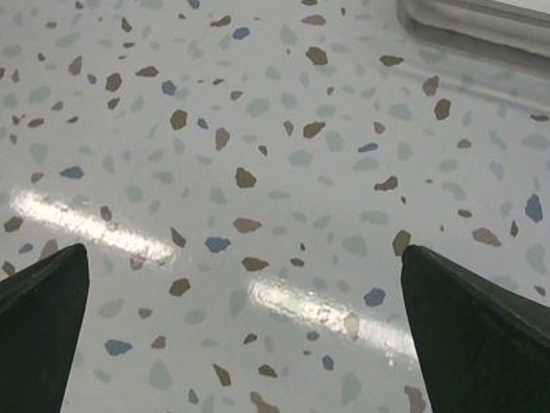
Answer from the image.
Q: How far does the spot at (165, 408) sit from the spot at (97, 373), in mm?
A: roughly 55 mm
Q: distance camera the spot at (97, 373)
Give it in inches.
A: roughly 15.0 in
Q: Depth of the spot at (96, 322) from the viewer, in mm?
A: roughly 393 mm
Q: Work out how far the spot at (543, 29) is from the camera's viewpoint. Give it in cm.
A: roughly 38.9 cm
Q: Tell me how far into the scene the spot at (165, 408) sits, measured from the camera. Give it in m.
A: roughly 0.371 m
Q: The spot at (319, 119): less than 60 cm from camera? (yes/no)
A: yes
